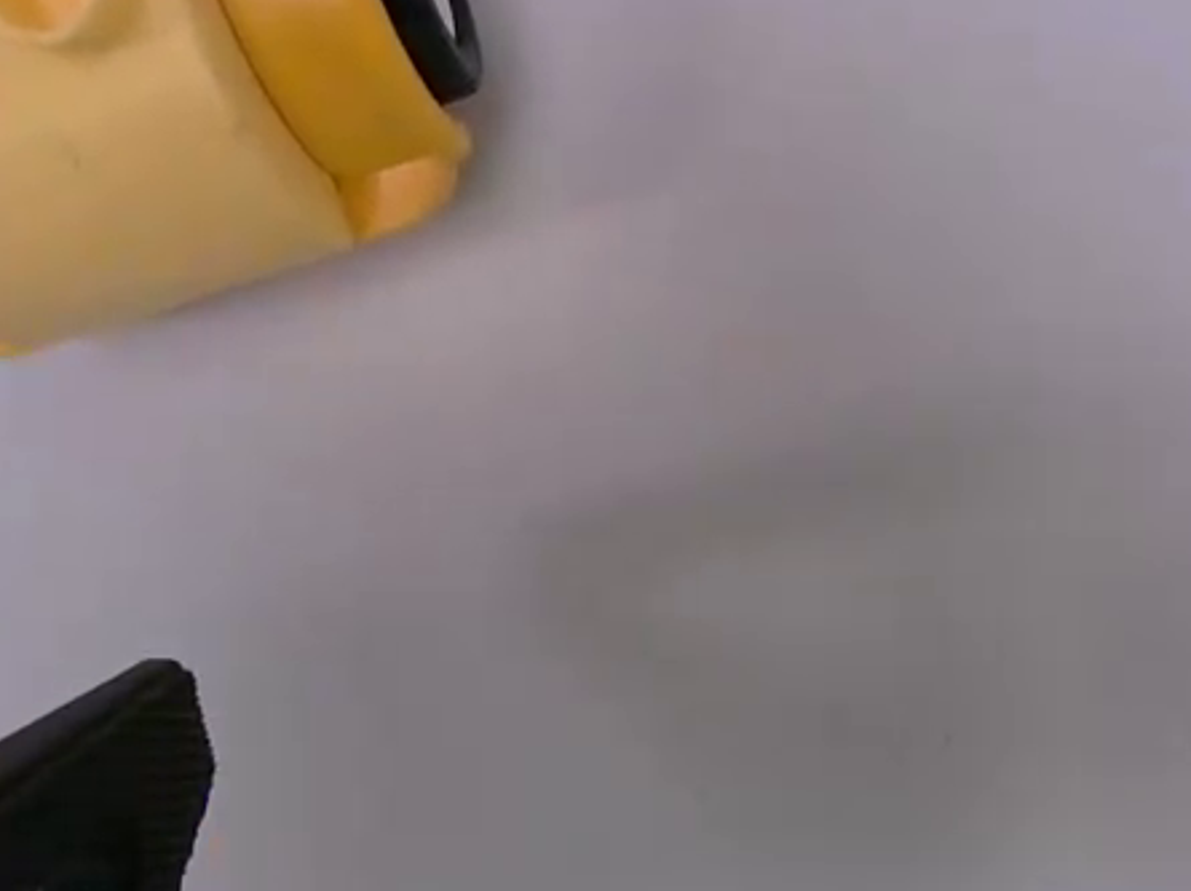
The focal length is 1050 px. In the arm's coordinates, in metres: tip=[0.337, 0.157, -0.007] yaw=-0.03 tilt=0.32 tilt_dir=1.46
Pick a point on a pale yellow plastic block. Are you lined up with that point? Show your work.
Pale yellow plastic block: pixel (57, 111)
Where the gripper would land: (700, 590)
Gap right in the picture ≈ -0.048 m
Gap up in the picture ≈ 0.054 m
Picture right, in the arm's axes = (cos(yaw), sin(yaw)) = (cos(-0.03), sin(-0.03)) = (1.000, -0.030)
Picture up, in the arm's axes = (-sin(yaw), cos(yaw)) = (0.030, 1.000)
Move = gap right × picture right + gap up × picture up = -0.048 × (1.000, -0.030) + 0.054 × (0.030, 1.000) = (-0.046, 0.055) m
New position = tip + move = (0.337, 0.157) + (-0.046, 0.055) = (0.291, 0.212) m
Length of the move = √((-0.046)² + 0.055²) = 0.072 m
Lined up (within 0.02 m)? 0.072 ≥ 0.02, so no
